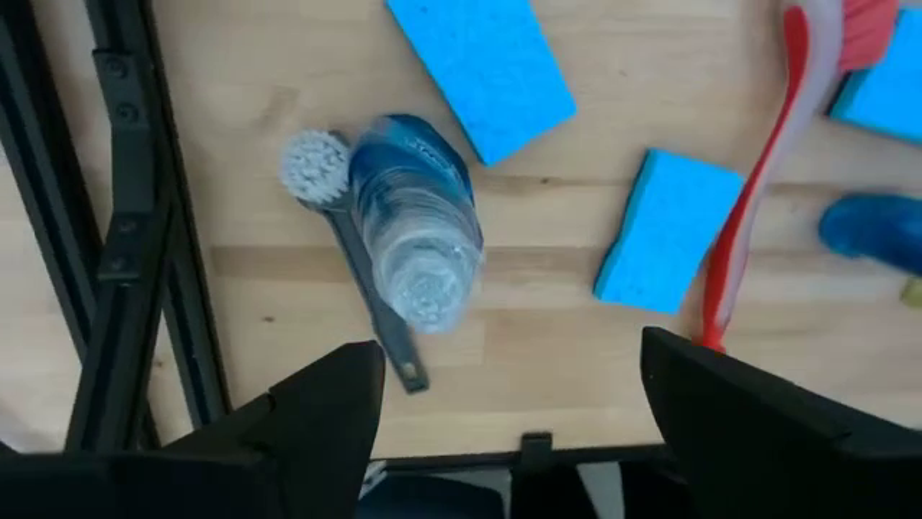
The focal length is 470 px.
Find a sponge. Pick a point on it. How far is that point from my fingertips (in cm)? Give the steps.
Where the fingertips would meet: pixel (508, 346), depth ≈ 11.0 cm
Sponge: pixel (686, 189), depth ≈ 29.2 cm
Forward = object depth − fingertip depth = 29.2 − 11.0 = 18.2 cm
Right of the fingertips ≈ 12.9 cm
Down from the fingertips ≈ -6.6 cm
Distance = √(forward² + right² + down²) = √(18.2² + 12.9² + (-6.6)²) = 23.3 cm
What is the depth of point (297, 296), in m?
0.313
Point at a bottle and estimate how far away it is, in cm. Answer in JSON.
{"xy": [408, 170], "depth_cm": 18.0}
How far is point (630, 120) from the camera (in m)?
0.283
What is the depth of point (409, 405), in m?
0.364
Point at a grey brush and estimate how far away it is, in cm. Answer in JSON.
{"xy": [314, 157], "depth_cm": 24.0}
